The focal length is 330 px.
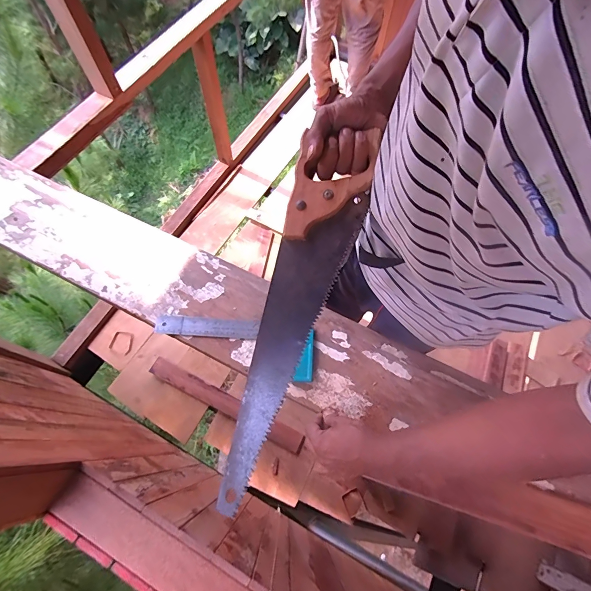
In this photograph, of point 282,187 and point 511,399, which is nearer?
point 511,399

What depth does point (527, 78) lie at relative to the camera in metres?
0.168

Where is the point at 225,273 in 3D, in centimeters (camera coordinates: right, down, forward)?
(-14.5, -4.5, 68.5)

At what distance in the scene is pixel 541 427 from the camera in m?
0.321

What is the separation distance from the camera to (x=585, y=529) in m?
0.506

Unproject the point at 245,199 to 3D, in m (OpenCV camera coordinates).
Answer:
(-0.240, -0.460, 1.575)

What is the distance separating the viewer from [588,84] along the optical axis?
148 millimetres

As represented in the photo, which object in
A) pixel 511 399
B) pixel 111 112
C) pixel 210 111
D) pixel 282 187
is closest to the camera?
pixel 511 399

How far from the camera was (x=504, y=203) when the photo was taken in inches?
8.44

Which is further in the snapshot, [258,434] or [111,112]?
[111,112]

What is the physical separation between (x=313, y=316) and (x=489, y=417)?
0.221 meters

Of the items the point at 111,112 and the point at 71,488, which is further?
the point at 111,112

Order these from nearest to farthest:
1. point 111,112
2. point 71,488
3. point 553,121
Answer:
point 553,121 < point 71,488 < point 111,112

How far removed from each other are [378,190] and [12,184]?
0.856 metres

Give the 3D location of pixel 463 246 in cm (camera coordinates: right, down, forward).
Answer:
(14.3, -4.2, 28.1)

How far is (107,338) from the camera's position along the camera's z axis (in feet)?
4.288

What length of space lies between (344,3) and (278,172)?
2.427ft

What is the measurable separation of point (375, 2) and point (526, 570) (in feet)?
7.092

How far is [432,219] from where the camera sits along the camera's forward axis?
309 millimetres

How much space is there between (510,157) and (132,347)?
1.369 meters

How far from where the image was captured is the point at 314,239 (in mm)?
414

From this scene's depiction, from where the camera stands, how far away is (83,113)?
0.901 meters

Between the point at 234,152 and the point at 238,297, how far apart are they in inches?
49.44
